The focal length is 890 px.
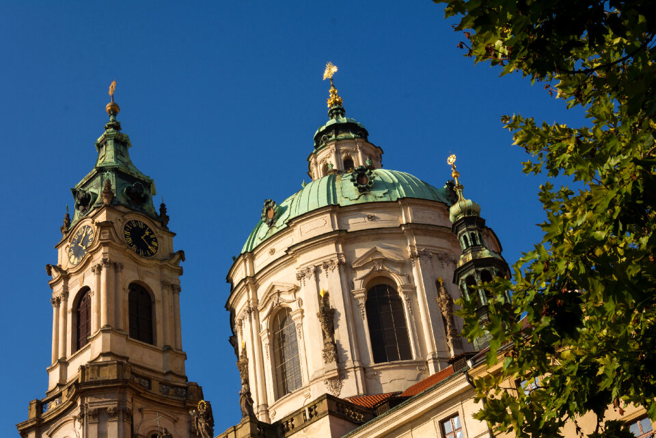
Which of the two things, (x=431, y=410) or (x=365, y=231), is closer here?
(x=431, y=410)

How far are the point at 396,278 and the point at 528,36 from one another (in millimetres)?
26933

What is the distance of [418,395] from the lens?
2314 centimetres

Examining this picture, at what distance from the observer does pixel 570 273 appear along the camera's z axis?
10.3 metres

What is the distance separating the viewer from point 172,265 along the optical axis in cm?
4253

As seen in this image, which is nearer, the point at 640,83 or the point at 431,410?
the point at 640,83

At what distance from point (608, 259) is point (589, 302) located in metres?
0.81

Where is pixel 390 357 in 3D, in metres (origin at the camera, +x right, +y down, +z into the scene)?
(2.41, 5.34, 34.38)

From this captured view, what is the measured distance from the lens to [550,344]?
10.6 metres

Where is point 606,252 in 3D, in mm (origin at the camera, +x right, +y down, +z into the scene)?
(3306, 402, 10586)

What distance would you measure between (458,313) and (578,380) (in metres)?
1.60

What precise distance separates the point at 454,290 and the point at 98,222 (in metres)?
16.5

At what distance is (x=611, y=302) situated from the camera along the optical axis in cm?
996

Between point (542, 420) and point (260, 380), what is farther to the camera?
point (260, 380)

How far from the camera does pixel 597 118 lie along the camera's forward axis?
11.3 metres

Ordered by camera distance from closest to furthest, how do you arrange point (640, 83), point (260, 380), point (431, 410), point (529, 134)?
point (640, 83)
point (529, 134)
point (431, 410)
point (260, 380)

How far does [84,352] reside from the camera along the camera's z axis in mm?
38312

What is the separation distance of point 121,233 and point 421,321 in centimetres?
1497

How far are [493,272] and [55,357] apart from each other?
20535 mm

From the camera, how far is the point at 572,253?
10.2 meters

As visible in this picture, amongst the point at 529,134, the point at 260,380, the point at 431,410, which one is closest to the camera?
the point at 529,134

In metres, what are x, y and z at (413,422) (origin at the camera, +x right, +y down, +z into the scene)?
(2.21, 5.29, 23.20)

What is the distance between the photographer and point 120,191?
43500 mm
